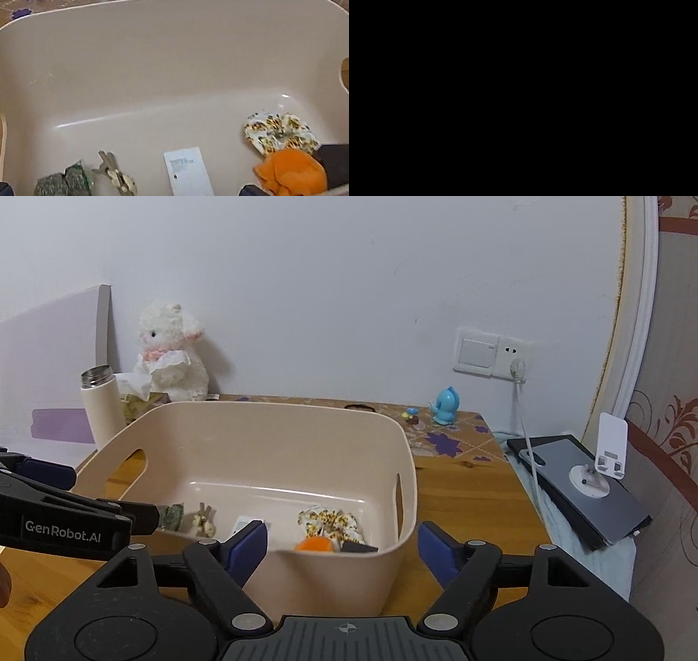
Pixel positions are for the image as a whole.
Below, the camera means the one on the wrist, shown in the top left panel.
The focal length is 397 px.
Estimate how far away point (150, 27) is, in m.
0.33
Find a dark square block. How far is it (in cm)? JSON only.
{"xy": [339, 160], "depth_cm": 27.6}
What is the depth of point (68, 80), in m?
0.34
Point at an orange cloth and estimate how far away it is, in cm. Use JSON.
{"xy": [292, 175], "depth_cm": 27.1}
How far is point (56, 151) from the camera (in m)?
0.35
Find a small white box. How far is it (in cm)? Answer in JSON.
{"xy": [188, 175], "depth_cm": 30.8}
